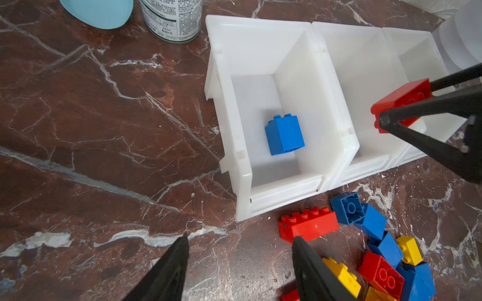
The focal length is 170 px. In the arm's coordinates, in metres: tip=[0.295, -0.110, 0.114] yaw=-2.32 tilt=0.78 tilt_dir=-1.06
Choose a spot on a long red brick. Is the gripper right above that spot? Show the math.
Long red brick: at (308, 225)
Where the gripper would land: (211, 222)
Offset right in the image ≈ 0.106 m
Offset up in the image ≈ -0.004 m
Image right, in the arm's axes = (cos(yaw), sin(yaw)) = (cos(-2.32), sin(-2.32)) = (-0.681, -0.732)
Image up, in the arm's axes = (-sin(yaw), cos(yaw)) = (0.732, -0.681)
Move = offset right × image right + offset up × image up = 0.106 × (-0.681, -0.732) + (-0.004) × (0.732, -0.681) = (-0.075, -0.075) m
Goal = tip + move = (0.295, -0.110) + (-0.075, -0.075) = (0.220, -0.185) m
Length of the move = √((-0.075)² + (-0.075)²) = 0.106 m
Lined up (within 0.02 m)? 0.106 ≥ 0.02, so no
